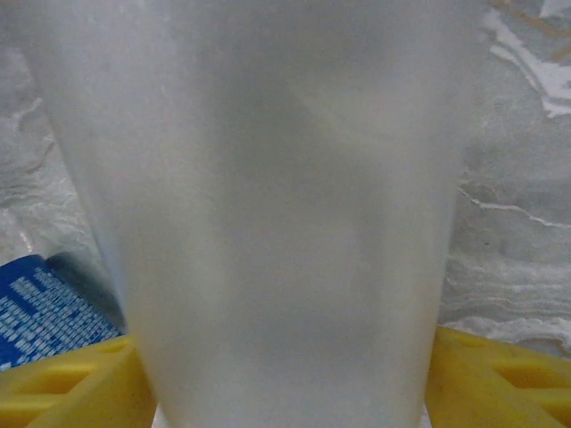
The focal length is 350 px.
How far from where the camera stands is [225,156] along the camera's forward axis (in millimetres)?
77

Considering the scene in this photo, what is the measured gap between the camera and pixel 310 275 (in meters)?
0.080

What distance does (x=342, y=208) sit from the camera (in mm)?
82

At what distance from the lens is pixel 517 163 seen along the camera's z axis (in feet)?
0.309

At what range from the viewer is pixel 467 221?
0.339ft

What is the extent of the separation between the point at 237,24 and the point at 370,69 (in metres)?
0.030

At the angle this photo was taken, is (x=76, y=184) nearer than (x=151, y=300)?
No

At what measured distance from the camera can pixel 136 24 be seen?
0.073 meters

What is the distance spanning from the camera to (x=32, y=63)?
9.4 centimetres

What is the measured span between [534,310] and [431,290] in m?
0.040

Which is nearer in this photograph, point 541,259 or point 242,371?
point 242,371

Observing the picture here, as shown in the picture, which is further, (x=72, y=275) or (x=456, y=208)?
(x=72, y=275)

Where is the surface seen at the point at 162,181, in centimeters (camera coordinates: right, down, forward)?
(-2.8, -0.7, 7.8)

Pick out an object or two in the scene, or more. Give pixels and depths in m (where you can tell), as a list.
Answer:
- blue-labelled bottle (45, 308): 0.108 m
- cloudy clear bottle (277, 222)

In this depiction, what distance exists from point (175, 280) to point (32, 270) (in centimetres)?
6.7

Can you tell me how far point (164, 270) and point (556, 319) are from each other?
12.7 cm

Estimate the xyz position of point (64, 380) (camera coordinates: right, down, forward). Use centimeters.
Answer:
(-4.6, 3.5, 7.2)

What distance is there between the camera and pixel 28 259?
0.367 ft
